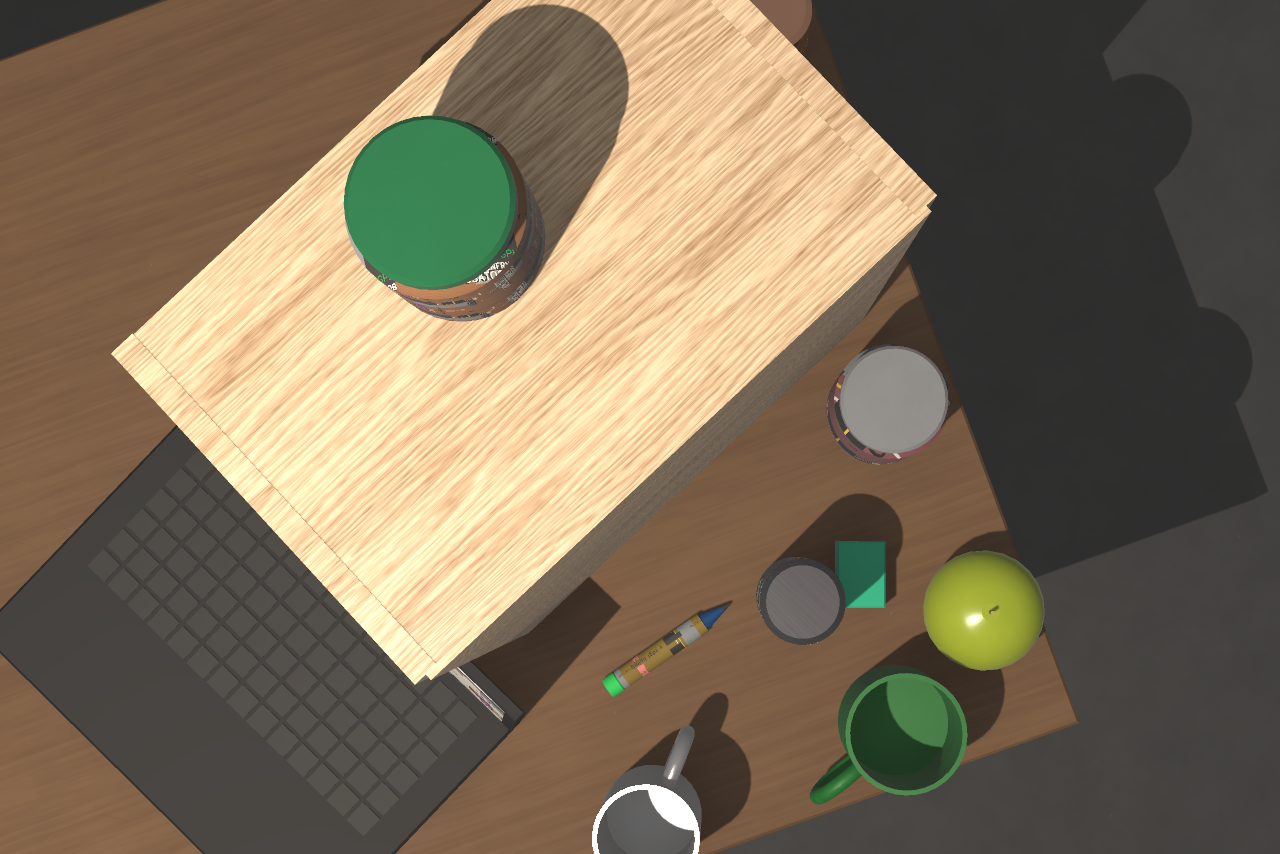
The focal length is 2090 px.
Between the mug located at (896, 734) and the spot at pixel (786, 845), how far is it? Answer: Just about 0.77 m.
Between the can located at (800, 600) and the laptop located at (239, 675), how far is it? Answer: Just about 0.40 m.
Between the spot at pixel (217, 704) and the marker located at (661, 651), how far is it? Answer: Just about 0.30 m.
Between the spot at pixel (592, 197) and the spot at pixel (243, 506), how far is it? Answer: Just about 0.55 m.
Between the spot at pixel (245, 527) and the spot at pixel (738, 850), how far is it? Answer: Just about 0.89 m.
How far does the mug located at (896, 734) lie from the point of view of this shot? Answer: I'd say 1.40 m.
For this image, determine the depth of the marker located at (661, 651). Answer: Maybe 1.40 m.
